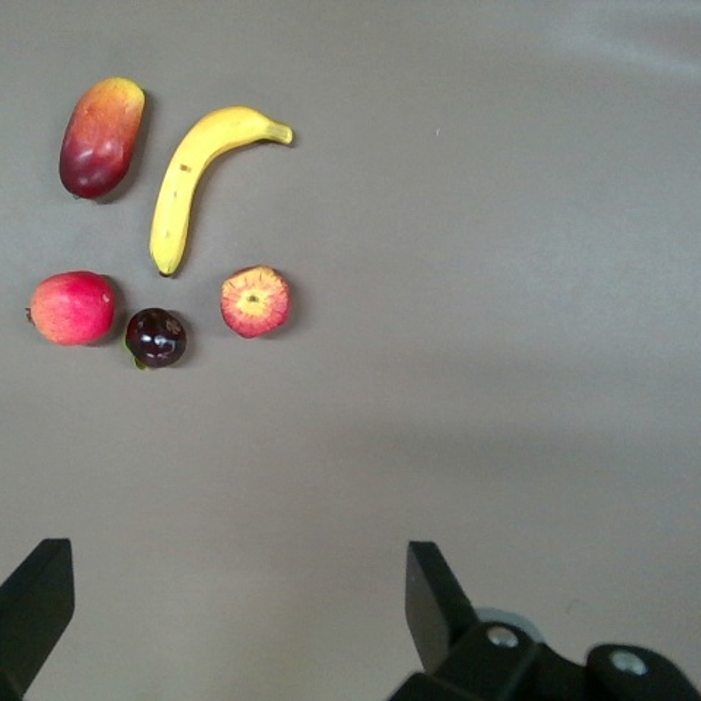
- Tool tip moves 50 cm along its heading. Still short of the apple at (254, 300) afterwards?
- no
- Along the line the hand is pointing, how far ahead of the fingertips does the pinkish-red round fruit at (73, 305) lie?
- approx. 38 cm
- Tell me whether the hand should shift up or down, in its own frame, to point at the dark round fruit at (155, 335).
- up
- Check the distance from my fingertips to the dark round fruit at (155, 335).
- approx. 41 cm
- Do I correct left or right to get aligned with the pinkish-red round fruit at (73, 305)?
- left
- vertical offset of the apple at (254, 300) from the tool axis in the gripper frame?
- up 8 cm
